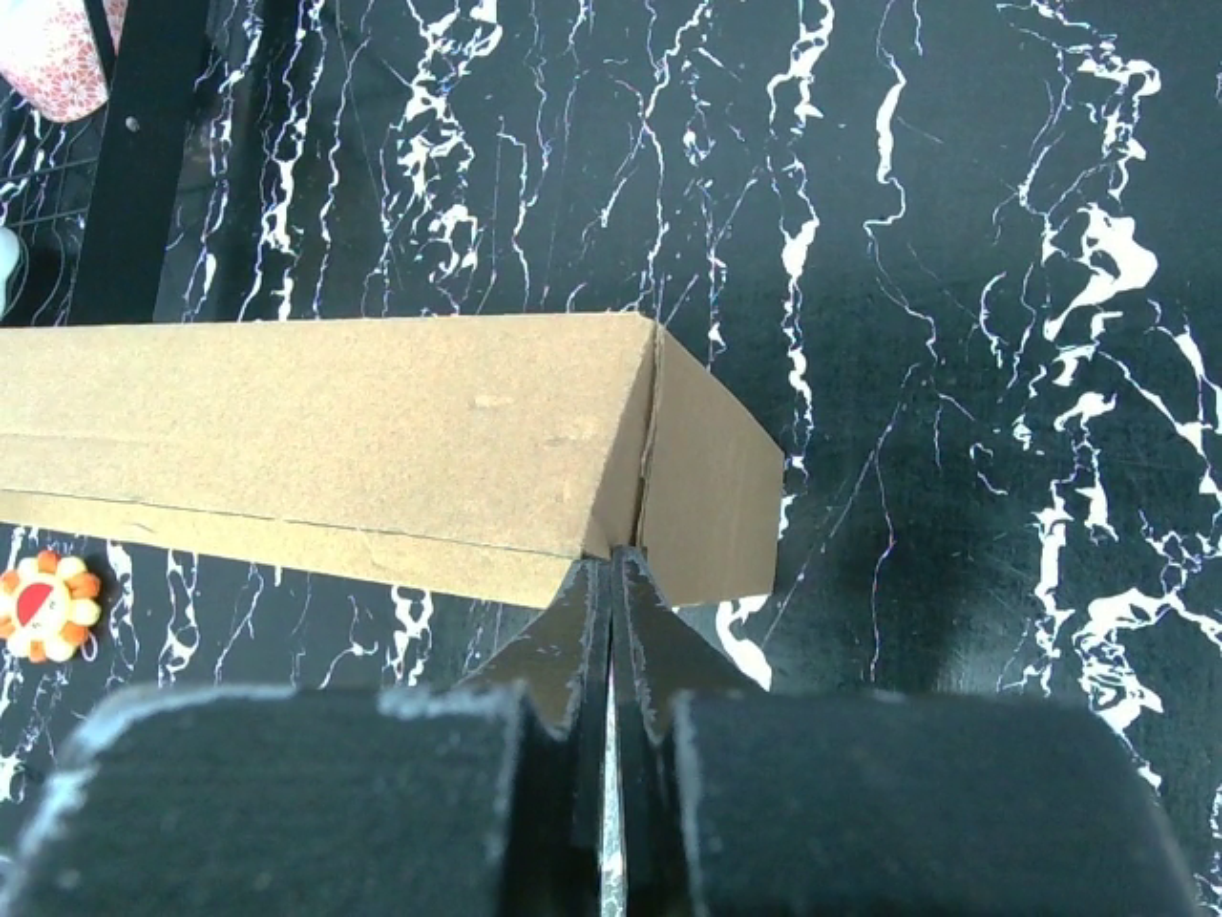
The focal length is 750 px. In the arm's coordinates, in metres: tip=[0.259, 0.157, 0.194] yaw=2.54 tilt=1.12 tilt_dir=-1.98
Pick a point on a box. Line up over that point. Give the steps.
Box: at (461, 457)
Going straight down, the gripper lands at: (702, 583)
Error right in the image ≈ -0.029 m
Error up in the image ≈ 0.023 m
Image right, in the arm's axes = (cos(yaw), sin(yaw)) = (cos(2.54), sin(2.54)) = (-0.824, 0.566)
Image up, in the arm's axes = (-sin(yaw), cos(yaw)) = (-0.566, -0.824)
Move = error right * image right + error up * image up = -0.029 * (-0.824, 0.566) + 0.023 * (-0.566, -0.824) = (0.011, -0.035) m
New position = tip + move = (0.259, 0.157) + (0.011, -0.035) = (0.270, 0.122) m
Distance to move = sqrt(0.011^2 + (-0.035)^2) = 0.037 m
Lined up before the move (within 0.02 m)? 0.037 >= 0.02, so no
